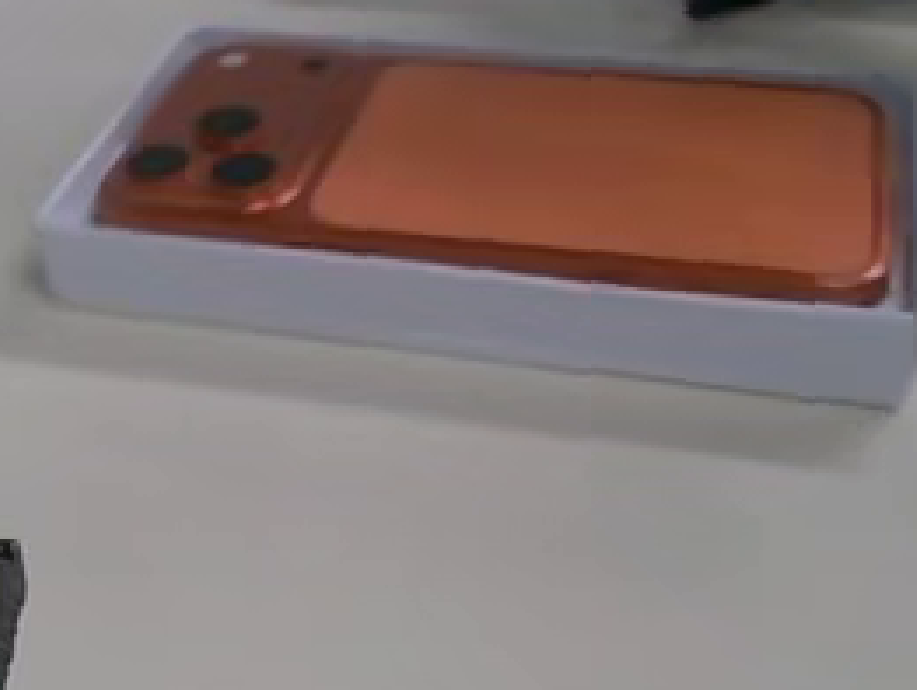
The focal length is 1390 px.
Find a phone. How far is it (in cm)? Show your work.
Location: (603, 176)
Edge pixels: (133, 135), (897, 199)
Size in the image = √((897 − 133)² + (199 − 135)²) = 767 px
Physical size ≈ 15.8 cm
Depth = focal length × physical size / size in the image = 1390 × 15.8 / 767 = 28.6 cm
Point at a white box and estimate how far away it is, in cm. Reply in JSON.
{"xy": [799, 352], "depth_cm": 25.4}
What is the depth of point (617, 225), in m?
0.27
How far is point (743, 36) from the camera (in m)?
0.36
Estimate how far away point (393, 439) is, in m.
0.26
